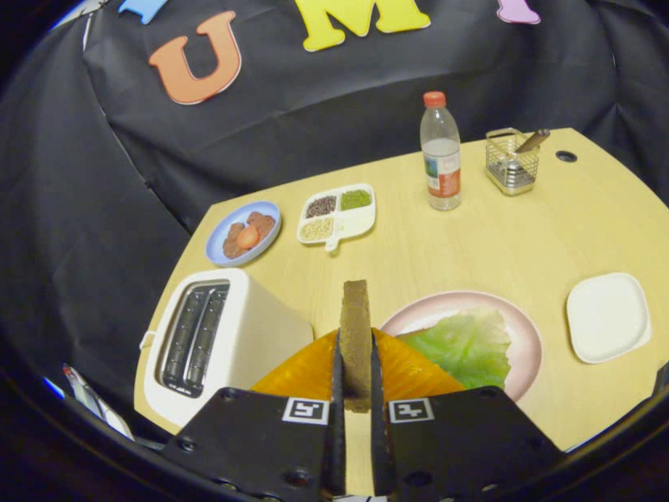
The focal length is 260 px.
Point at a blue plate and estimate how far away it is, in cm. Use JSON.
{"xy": [262, 206], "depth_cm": 60.9}
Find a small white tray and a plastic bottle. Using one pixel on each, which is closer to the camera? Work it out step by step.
Small white tray: at (352, 220), depth ≈ 50.1 cm
Plastic bottle: at (438, 129), depth ≈ 36.1 cm
Comparison: 36.1 < 50.1
Answer: plastic bottle
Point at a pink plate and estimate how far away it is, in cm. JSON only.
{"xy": [420, 315], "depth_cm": 30.9}
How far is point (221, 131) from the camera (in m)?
0.672
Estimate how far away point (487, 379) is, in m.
0.193
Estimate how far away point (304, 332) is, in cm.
29.3
